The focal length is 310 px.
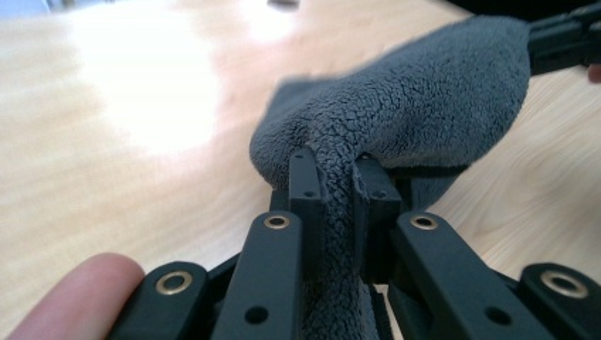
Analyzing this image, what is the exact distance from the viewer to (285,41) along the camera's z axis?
401 mm

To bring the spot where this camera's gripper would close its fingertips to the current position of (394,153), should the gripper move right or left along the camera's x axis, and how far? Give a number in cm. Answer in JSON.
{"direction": "right", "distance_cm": 2.3}

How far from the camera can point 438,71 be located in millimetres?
121

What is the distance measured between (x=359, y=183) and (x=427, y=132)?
0.043 m

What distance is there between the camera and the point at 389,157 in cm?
10.9

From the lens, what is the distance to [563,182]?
28.3cm

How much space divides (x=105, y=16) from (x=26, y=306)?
36.5 centimetres

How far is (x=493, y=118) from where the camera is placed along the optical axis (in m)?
0.128

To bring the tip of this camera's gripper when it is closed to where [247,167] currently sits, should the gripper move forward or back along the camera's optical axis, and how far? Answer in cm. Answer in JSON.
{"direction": "forward", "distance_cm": 13.7}

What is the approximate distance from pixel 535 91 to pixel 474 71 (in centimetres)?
35.5

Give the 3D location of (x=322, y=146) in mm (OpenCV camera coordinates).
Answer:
(7, -7, 98)

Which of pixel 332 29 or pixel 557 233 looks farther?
pixel 332 29

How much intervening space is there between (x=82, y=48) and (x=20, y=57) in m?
0.055

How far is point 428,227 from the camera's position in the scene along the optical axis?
0.229 feet

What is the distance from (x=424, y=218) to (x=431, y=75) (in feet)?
0.229

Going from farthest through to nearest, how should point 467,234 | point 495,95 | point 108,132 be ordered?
point 108,132 > point 467,234 > point 495,95

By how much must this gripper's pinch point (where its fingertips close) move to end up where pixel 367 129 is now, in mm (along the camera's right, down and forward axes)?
(11, -19, -14)

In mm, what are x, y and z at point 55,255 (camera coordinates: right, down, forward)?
(-148, 53, 185)

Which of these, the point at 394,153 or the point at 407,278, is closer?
the point at 407,278

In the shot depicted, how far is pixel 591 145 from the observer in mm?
327

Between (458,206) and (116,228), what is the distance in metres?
0.254

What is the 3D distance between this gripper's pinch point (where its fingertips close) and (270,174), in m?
0.034

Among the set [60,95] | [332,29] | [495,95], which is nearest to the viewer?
[495,95]

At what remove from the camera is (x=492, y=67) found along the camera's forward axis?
0.134 m

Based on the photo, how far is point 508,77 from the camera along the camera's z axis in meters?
0.136

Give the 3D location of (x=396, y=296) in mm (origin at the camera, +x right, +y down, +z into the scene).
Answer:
(22, 29, 70)

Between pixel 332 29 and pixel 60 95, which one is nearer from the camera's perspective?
pixel 60 95
